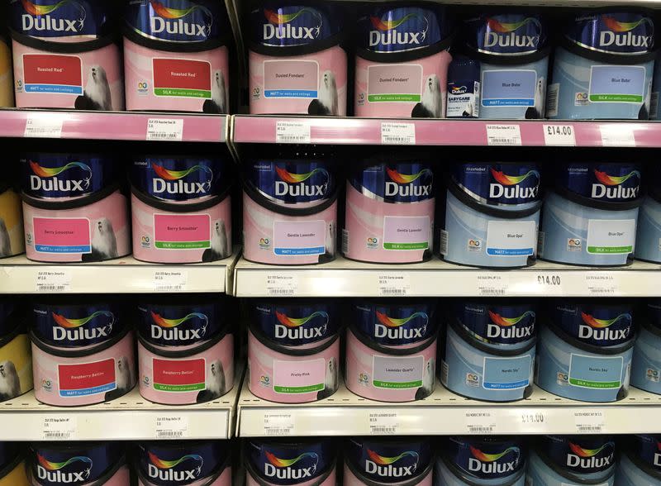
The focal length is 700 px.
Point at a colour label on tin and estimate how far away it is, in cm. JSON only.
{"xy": [52, 73], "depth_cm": 116.3}
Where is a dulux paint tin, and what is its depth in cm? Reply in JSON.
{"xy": [402, 60], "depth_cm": 118.2}
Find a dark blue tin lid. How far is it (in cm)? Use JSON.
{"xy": [401, 27], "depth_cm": 117.4}
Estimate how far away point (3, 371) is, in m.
1.247
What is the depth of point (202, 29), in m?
1.169
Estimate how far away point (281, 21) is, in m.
1.165
